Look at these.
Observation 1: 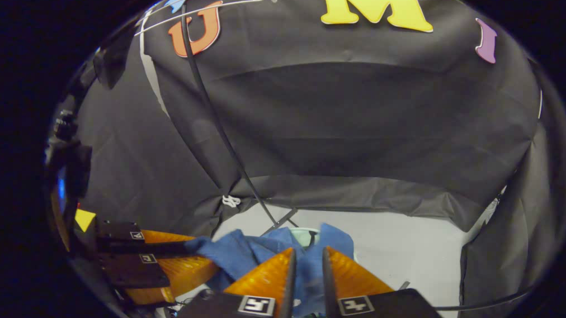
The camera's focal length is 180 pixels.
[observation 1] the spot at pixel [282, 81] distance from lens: 21.4 inches
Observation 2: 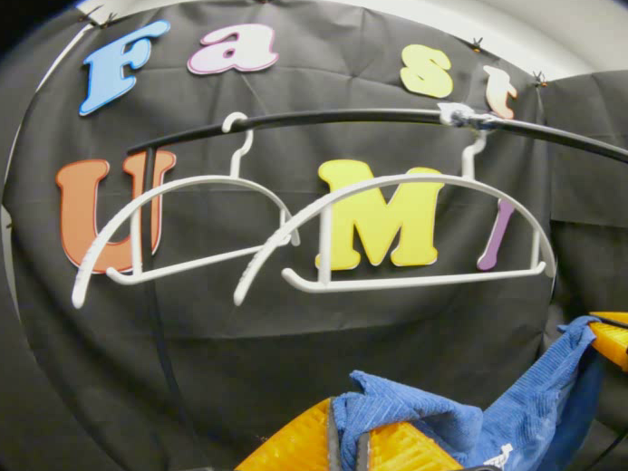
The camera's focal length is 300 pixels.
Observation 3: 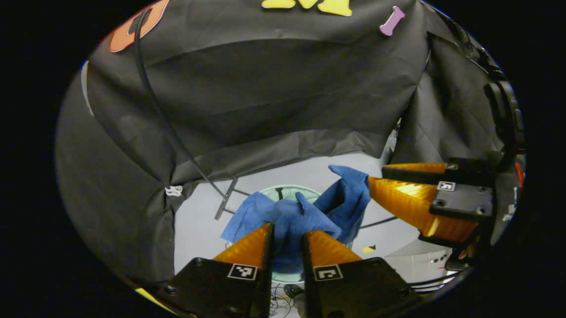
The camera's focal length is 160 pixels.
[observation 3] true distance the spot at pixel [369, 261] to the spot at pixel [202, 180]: 39.7 inches
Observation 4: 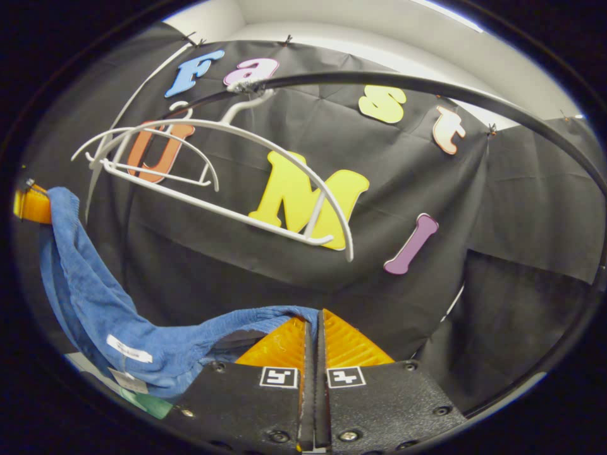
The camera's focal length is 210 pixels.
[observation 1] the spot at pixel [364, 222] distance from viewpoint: 30.2 inches
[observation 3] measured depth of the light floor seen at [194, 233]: 28.1 inches
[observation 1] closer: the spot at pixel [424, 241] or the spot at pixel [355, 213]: the spot at pixel [424, 241]
